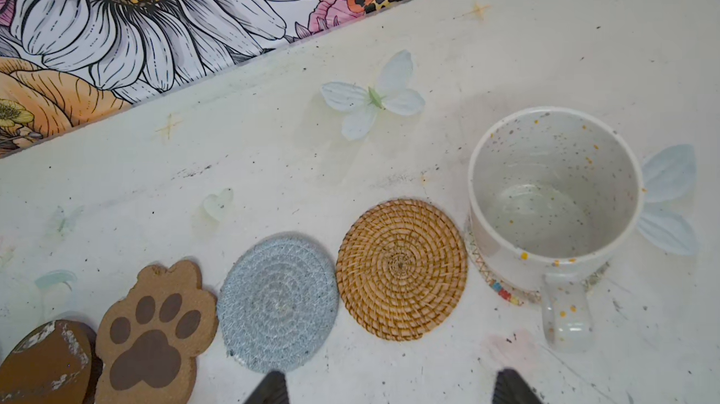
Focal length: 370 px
measured fingertip distance to the tan cork paw-shaped coaster at pixel [152, 338]: 313 mm
the speckled white mug side relative to gripper (left/right): right
approach-axis distance from the gripper tips to the speckled white mug: 186 mm
forward gap from fingertips along the gripper's pointing direction to the tan rattan round coaster at pixel [400, 270]: 171 mm
the grey-blue woven round coaster at pixel [277, 304] approach depth from the gripper tips: 165 mm
L/R offset from the fingertips to the tan rattan round coaster at pixel [400, 270]: right: 6 mm
the grey-blue woven round coaster at pixel [277, 304] left-right relation to gripper: left
